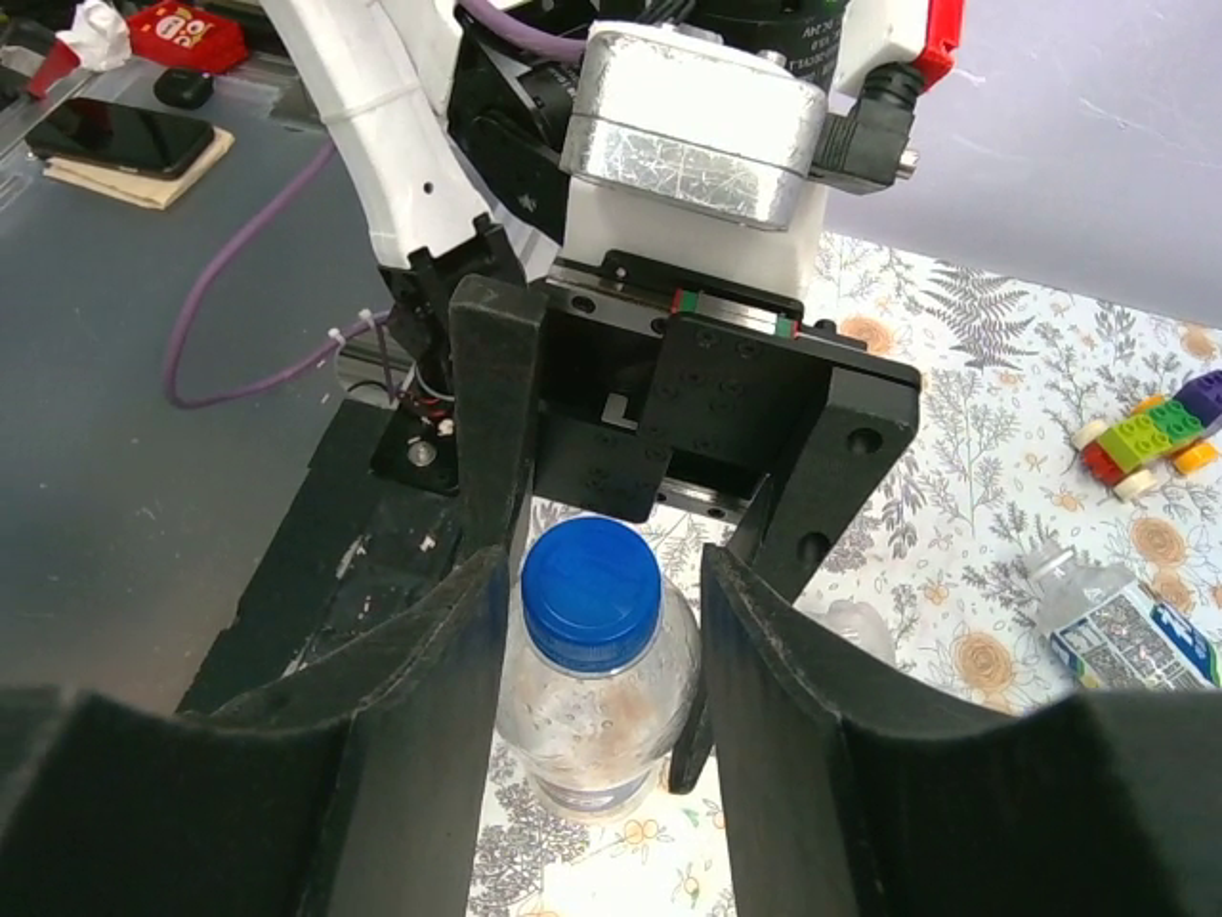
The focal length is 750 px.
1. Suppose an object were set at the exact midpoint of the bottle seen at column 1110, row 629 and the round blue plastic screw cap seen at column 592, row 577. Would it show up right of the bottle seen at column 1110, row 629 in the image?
no
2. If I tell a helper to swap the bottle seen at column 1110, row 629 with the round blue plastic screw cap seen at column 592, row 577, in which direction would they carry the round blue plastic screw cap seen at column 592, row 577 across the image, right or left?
right
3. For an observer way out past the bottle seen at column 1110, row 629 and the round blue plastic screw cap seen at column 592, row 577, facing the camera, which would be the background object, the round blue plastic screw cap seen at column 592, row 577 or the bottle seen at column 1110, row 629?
the round blue plastic screw cap
